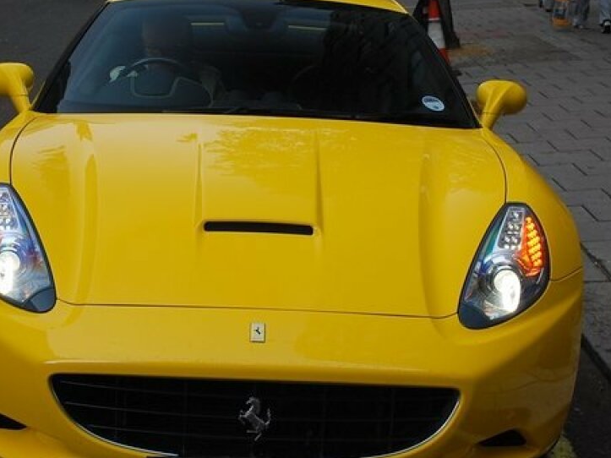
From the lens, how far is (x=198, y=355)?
3.56m

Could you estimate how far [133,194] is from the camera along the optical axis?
13.5 feet

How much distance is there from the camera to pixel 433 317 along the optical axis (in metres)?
3.77

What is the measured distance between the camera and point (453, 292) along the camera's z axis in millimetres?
3854

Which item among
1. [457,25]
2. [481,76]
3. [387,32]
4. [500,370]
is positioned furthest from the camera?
[457,25]

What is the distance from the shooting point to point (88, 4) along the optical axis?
23.0 m

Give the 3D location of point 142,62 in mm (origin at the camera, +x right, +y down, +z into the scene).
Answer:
(-628, -639, 5192)

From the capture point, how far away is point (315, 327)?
145 inches

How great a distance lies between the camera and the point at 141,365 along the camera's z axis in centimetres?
354

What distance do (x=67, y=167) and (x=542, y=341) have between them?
1.58m

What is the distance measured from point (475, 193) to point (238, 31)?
5.10 feet

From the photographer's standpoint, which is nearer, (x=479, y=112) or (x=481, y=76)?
(x=479, y=112)

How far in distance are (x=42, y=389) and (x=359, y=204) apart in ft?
3.68

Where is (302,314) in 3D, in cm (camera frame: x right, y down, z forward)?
(-1, 23, 370)

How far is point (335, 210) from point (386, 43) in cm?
150

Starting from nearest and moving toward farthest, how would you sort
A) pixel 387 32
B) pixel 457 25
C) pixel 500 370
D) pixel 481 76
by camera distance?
pixel 500 370 < pixel 387 32 < pixel 481 76 < pixel 457 25

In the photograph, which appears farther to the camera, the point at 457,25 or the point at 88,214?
the point at 457,25

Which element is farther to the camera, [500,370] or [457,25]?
[457,25]

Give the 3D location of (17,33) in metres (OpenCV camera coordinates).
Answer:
(-3.91, -2.65, 18.23)

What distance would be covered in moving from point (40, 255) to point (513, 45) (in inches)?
517

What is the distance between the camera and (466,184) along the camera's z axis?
4.33 metres

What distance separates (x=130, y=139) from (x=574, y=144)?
6.15 meters

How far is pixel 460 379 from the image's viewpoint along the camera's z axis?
365 centimetres
